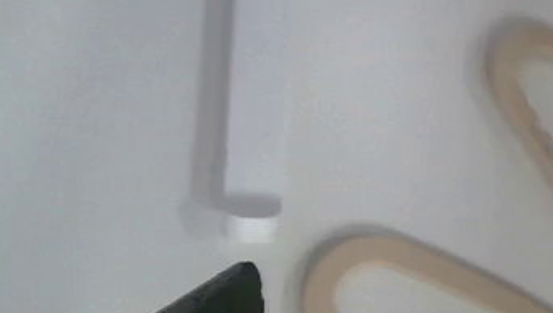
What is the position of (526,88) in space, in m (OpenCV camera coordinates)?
(0.156, -0.044, 0.419)

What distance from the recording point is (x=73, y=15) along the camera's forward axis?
41.1 cm

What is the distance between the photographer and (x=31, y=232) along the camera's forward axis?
14.68 inches

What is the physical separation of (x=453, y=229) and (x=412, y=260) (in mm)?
31

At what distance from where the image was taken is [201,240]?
37.6 cm

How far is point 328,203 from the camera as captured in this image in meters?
0.388

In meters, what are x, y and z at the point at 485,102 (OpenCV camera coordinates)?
(0.127, -0.033, 0.414)

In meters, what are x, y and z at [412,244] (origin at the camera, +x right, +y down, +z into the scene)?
(0.076, 0.049, 0.382)

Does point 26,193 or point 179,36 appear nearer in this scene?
point 26,193

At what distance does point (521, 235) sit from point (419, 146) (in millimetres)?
80

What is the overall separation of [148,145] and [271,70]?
0.248ft

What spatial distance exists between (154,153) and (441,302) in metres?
0.172

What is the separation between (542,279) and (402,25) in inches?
6.92

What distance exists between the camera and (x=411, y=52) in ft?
1.380

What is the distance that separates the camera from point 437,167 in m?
0.398

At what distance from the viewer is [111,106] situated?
395 millimetres

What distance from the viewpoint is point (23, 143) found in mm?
387

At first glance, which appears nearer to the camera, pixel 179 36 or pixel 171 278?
pixel 171 278

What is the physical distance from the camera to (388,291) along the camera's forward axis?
0.374 m

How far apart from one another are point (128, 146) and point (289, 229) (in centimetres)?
9.3
